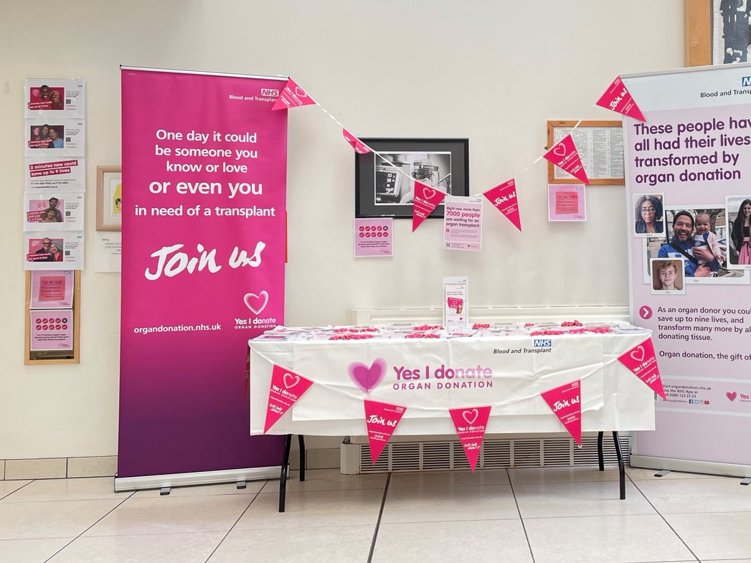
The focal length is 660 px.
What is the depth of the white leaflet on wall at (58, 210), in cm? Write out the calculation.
Endpoints: (24, 212), (84, 212)
Physical size ~ 31.4 cm
Size in the image = 84 - 24 = 60 px
Depth = focal length * physical size / size in the image = 660 * 31.4 / 60 = 345.4 cm
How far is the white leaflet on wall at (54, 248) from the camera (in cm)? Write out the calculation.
Endpoints: (23, 249), (84, 249)
Physical size ~ 31.4 cm
Size in the image = 84 - 23 = 61 px
Depth = focal length * physical size / size in the image = 660 * 31.4 / 61 = 339.7 cm
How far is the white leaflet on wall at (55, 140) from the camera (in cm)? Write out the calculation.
Endpoints: (25, 137), (86, 137)
Physical size ~ 31.9 cm
Size in the image = 86 - 25 = 61 px
Depth = focal length * physical size / size in the image = 660 * 31.9 / 61 = 345.1 cm
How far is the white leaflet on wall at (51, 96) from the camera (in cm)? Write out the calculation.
Endpoints: (25, 98), (86, 98)
Physical size ~ 31.9 cm
Size in the image = 86 - 25 = 61 px
Depth = focal length * physical size / size in the image = 660 * 31.9 / 61 = 345.1 cm
